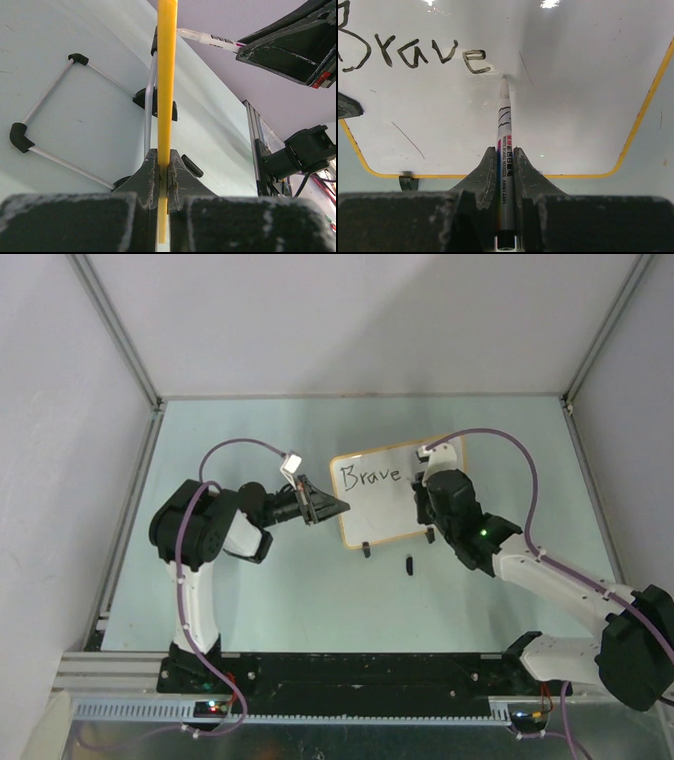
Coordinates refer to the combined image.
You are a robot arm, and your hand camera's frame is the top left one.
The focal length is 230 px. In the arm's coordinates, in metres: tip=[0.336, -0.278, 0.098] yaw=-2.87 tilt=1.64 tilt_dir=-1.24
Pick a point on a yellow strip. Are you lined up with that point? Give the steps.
Yellow strip: pixel (167, 79)
Spot straight below the gripper: (92, 208)
Gap right in the picture ≈ -0.044 m, ignoring height (the point only appears right of the landing spot because of the viewpoint)
Gap up in the picture ≈ -0.018 m, ignoring height (the point only appears above the landing spot because of the viewpoint)
Picture right, in the arm's axes = (cos(yaw), sin(yaw)) = (cos(-2.87), sin(-2.87)) = (-0.963, -0.268)
Picture up, in the arm's axes = (-sin(yaw), cos(yaw)) = (0.268, -0.963)
Move = gap right * picture right + gap up * picture up = -0.044 * (-0.963, -0.268) + (-0.018) * (0.268, -0.963) = (0.038, 0.029) m
New position = tip + move = (0.336, -0.278) + (0.038, 0.029) = (0.374, -0.249) m
Distance to move = sqrt(0.038^2 + 0.029^2) = 0.048 m
Lined up (within 0.02 m)? 0.048 >= 0.02, so no
